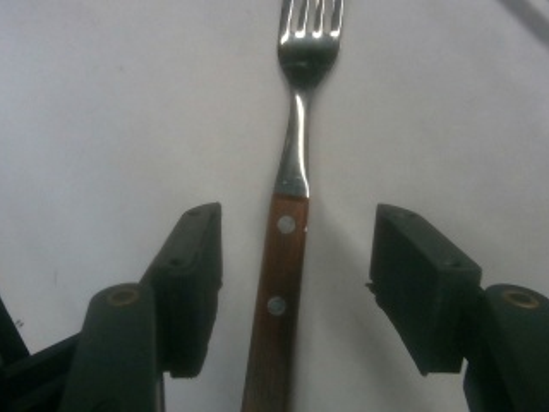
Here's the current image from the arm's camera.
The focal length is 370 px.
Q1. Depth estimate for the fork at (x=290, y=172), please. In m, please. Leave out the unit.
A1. 0.137

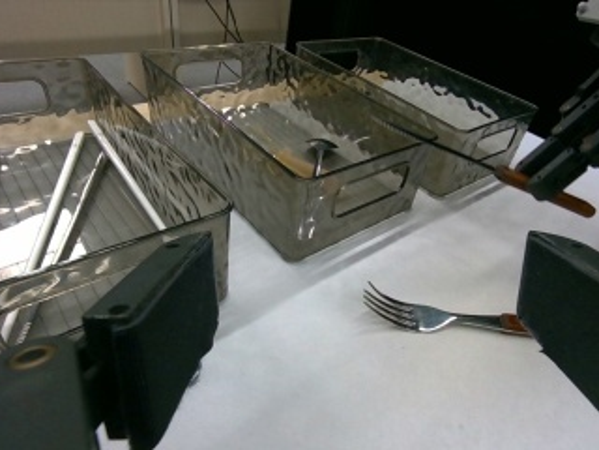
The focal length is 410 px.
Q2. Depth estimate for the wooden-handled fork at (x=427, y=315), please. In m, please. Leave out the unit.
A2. 0.278

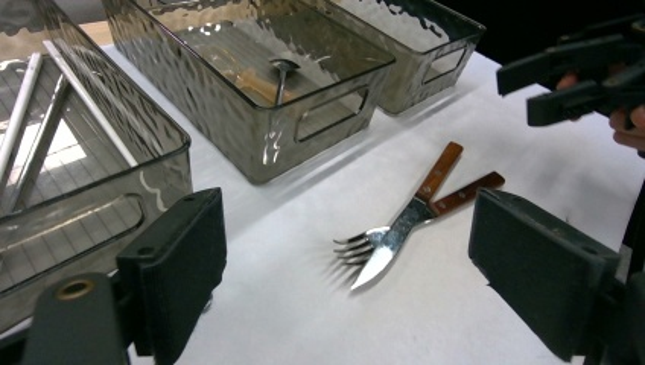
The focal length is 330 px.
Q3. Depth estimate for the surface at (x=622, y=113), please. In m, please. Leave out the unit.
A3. 0.260

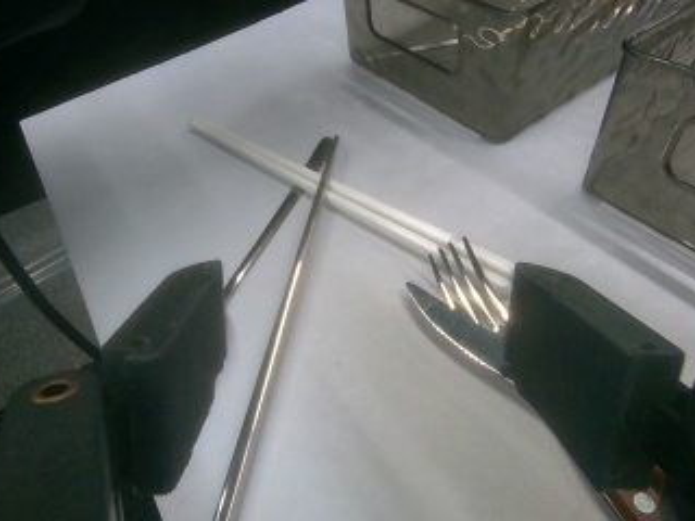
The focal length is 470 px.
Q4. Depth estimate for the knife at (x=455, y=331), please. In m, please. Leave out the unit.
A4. 0.199

